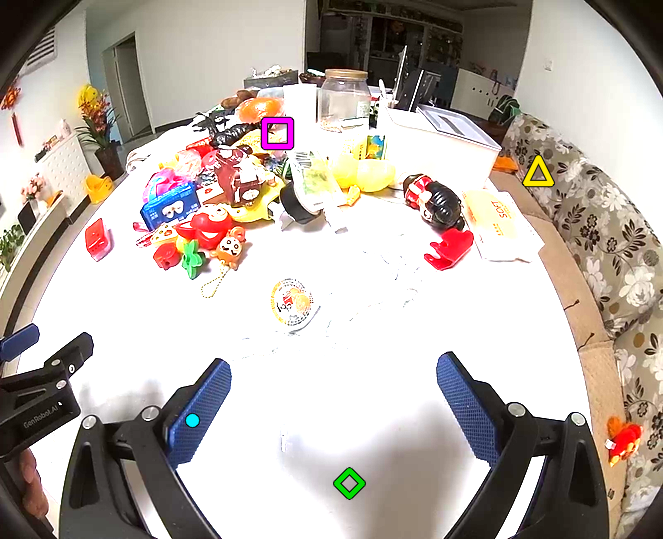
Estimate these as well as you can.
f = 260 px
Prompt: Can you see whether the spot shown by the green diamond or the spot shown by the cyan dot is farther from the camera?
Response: Given the spot shown by the green diamond and the spot shown by the cyan dot, the farther one from the lens is the spot shown by the green diamond.

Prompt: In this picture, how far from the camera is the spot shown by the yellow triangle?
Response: In camera coordinates, the spot shown by the yellow triangle has a depth of 1057 millimeters.

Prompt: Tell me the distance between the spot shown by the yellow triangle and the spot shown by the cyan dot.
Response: Between the spot shown by the yellow triangle and the spot shown by the cyan dot, the distance is 1805 millimeters.

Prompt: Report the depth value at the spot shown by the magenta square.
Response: The spot shown by the magenta square has a depth from the camera of 481 millimeters.

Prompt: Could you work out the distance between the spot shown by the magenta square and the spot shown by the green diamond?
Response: The vector from the spot shown by the magenta square to the spot shown by the green diamond has a length of 602 millimeters.

